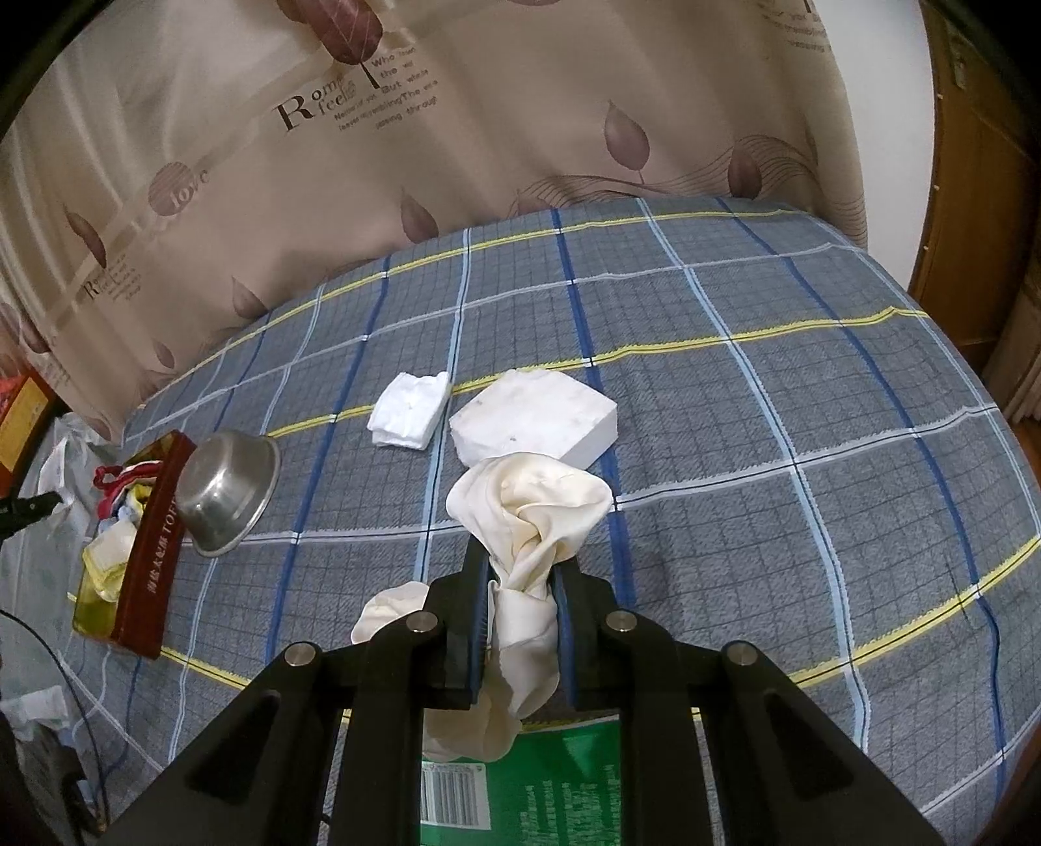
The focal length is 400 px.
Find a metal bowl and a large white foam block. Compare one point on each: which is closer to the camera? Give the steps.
Metal bowl: pixel (226, 486), depth: about 25.2 cm
Large white foam block: pixel (544, 412), depth: about 20.6 cm
Compare the depths: 20.6 < 25.2
Closer to the camera: large white foam block
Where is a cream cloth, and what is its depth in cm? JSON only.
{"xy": [533, 509], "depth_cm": 11.1}
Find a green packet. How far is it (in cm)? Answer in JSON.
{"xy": [547, 764], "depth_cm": 12.9}
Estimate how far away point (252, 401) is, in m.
0.377
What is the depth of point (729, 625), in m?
0.144
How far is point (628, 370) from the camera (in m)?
0.254
